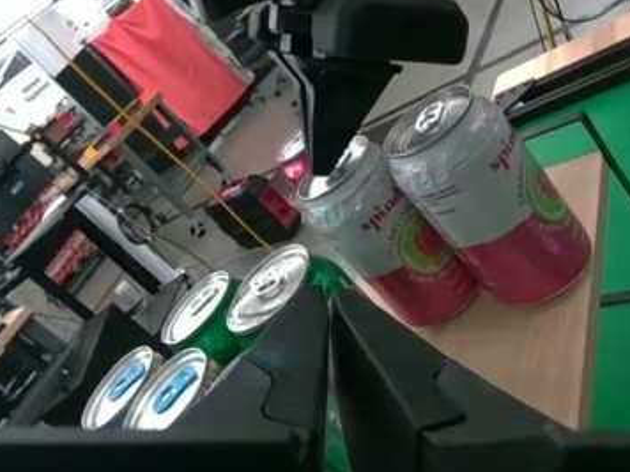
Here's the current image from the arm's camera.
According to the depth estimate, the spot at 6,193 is 10 feet from the camera.
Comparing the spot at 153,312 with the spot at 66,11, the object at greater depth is the spot at 66,11.
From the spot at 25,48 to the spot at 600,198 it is 16 feet.
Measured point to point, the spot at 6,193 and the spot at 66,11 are 7 feet apart.
